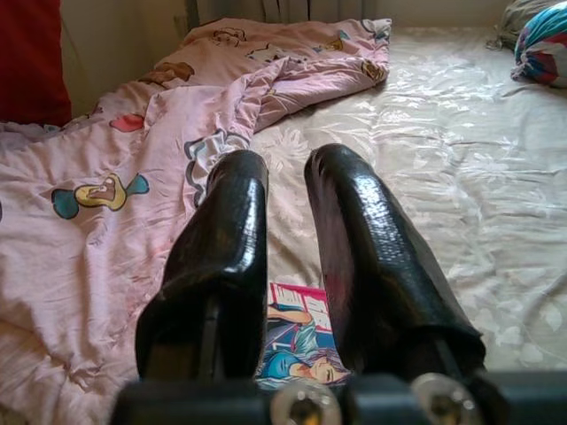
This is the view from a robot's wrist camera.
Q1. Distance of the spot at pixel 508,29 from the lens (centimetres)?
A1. 105.0 centimetres

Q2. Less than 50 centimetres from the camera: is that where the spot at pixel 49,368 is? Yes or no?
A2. yes

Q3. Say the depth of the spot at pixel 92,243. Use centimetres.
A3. 44.0 centimetres

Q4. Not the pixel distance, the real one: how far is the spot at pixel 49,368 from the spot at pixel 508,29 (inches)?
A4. 53.0 inches

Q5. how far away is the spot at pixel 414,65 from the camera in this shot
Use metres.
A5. 0.992 metres

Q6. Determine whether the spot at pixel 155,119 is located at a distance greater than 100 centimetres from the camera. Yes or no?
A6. no

